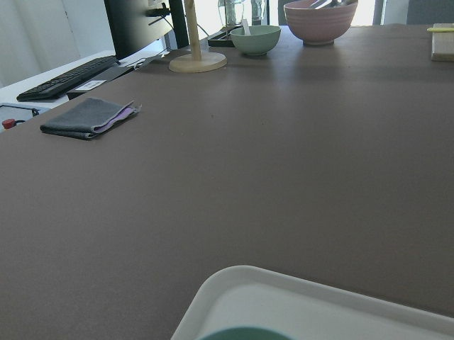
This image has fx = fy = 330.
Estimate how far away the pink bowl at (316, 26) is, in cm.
84.9
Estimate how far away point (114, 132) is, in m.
0.541
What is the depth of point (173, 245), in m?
0.308
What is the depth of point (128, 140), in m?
0.507
